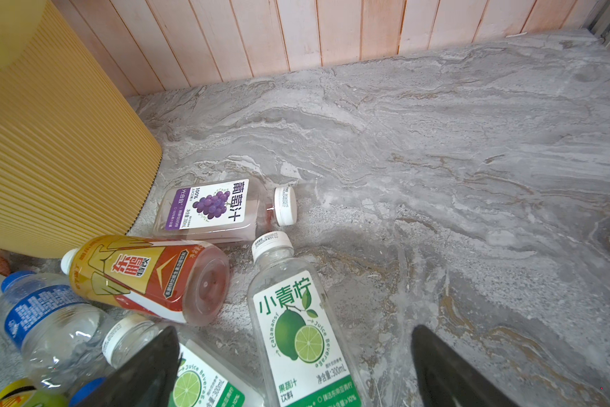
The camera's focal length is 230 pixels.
1. Specify the displacement of the fingertips to the lime juice bottle at [314, 382], resolved along the gripper's left-right, up-down and forward-back axes. In inches, please.
0.6 inches right, 3.5 inches down and 1.2 inches forward, relative to the hand.
2. What's the vertical misalignment between the gripper heading and the yellow lattice bin at [70, 153], seen in the wrist cam, in inches?
0.9 inches up relative to the gripper axis.
3. Compute the lateral displacement of the yellow lattice bin at [70, 153] from the center of the fingertips. In inches, please.
9.1 inches left, more or less.
